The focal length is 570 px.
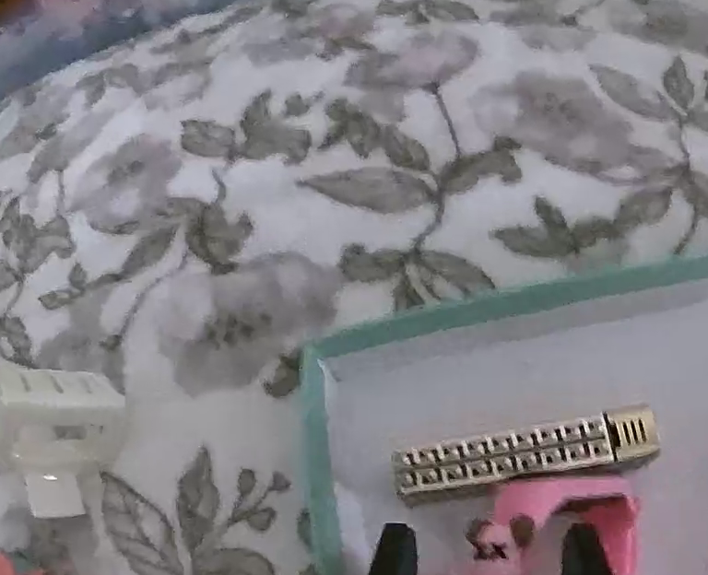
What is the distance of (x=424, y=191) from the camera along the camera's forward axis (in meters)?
0.23

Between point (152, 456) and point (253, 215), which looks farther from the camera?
point (253, 215)

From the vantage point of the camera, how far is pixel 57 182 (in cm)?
29.9

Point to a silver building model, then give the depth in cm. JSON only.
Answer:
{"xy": [524, 454], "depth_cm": 15.0}

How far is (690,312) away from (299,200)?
165mm

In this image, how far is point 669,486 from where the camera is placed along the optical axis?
152mm

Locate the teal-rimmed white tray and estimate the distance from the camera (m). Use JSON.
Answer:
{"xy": [314, 462], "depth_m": 0.159}

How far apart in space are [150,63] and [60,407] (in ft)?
0.83

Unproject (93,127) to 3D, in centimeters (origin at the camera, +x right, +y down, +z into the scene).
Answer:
(-16.5, -10.4, 31.8)

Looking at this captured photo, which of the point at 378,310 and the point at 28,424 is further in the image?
the point at 378,310

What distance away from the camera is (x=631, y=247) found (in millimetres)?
203

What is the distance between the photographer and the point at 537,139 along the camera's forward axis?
23.9cm

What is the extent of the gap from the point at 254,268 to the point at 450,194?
8.5 cm

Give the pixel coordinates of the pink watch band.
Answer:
(594, 510)

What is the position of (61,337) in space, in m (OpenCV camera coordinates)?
(-0.138, 0.016, 0.239)

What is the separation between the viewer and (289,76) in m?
0.30

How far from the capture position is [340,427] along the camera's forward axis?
184mm

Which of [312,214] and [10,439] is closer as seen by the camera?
[10,439]

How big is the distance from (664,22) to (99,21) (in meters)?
0.38

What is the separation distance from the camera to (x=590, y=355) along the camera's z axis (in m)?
0.18
